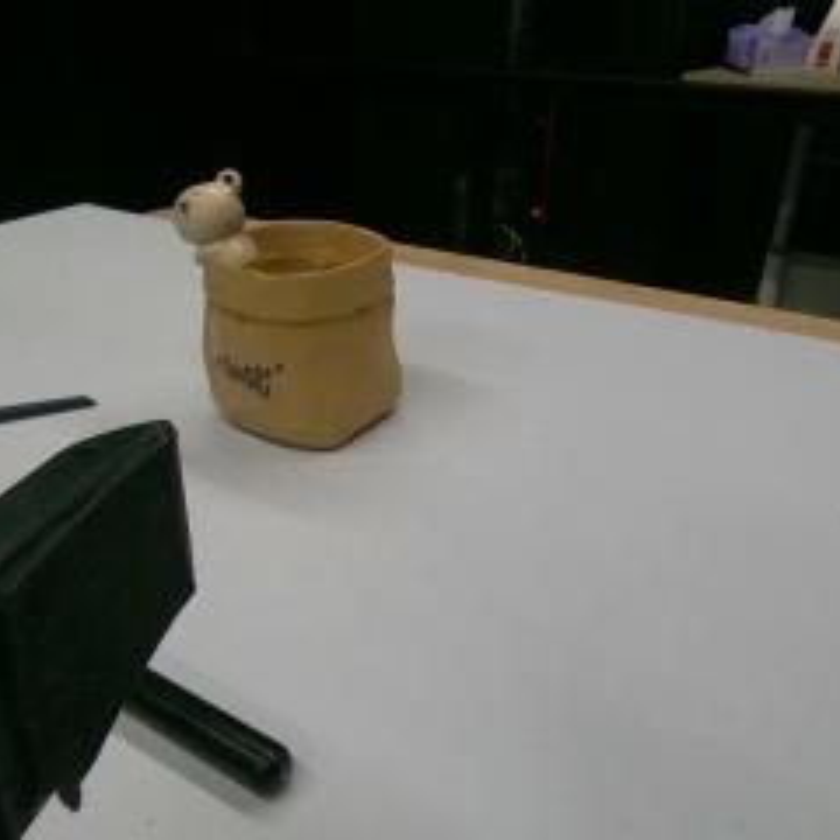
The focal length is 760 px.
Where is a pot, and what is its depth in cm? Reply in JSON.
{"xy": [302, 334], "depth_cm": 28.9}
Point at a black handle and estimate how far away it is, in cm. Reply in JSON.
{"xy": [211, 733], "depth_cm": 18.1}
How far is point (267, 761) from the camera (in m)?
0.174
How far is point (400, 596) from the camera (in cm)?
23.9
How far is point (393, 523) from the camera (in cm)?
27.4
